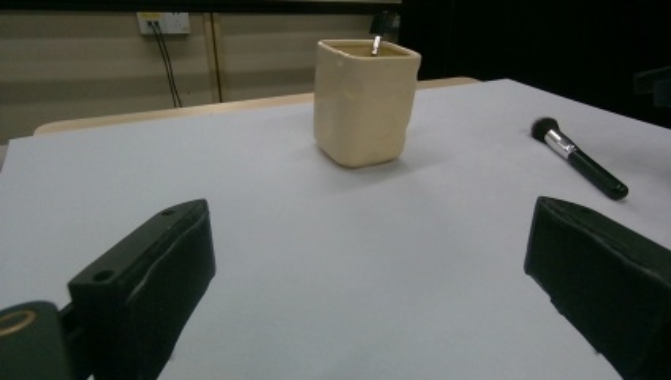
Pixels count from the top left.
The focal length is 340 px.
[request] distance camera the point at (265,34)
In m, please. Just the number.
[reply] 1.494
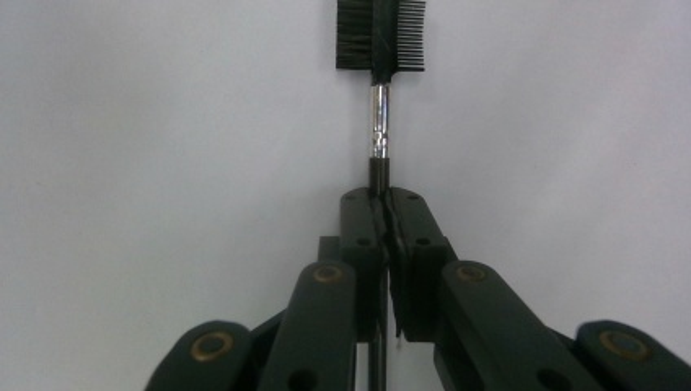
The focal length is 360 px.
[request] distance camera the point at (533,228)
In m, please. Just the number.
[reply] 0.116
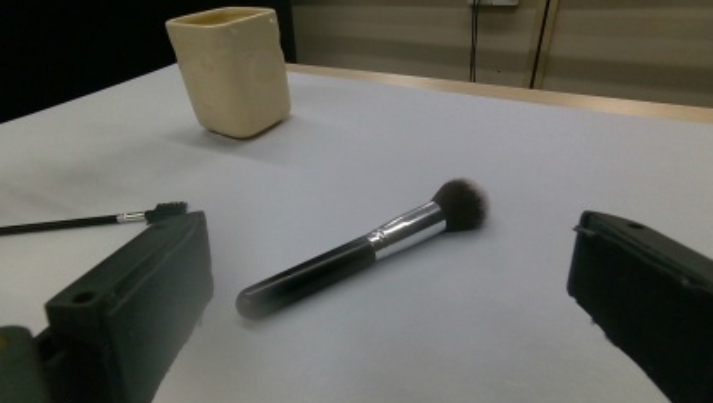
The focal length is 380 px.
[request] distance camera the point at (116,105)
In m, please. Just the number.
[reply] 0.489
